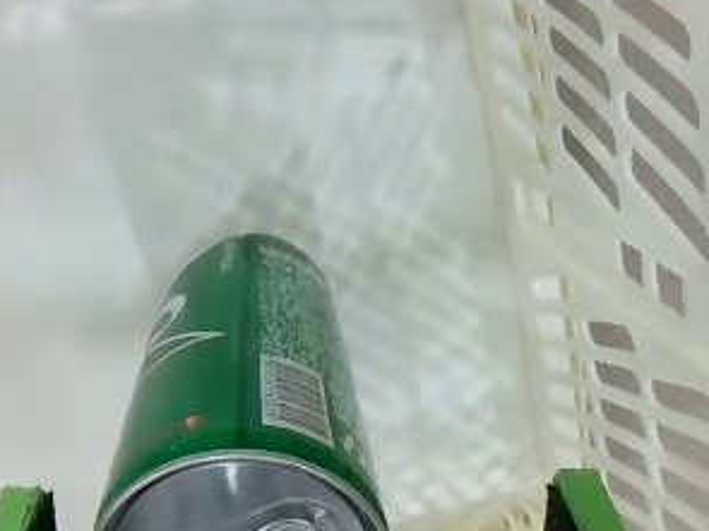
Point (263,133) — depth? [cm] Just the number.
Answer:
24.8
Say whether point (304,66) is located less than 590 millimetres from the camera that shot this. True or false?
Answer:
True.
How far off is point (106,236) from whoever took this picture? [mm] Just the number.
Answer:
251
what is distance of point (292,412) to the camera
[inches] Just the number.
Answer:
5.9
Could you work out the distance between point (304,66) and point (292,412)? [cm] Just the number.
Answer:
12.6
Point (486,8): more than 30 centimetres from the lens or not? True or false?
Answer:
False.
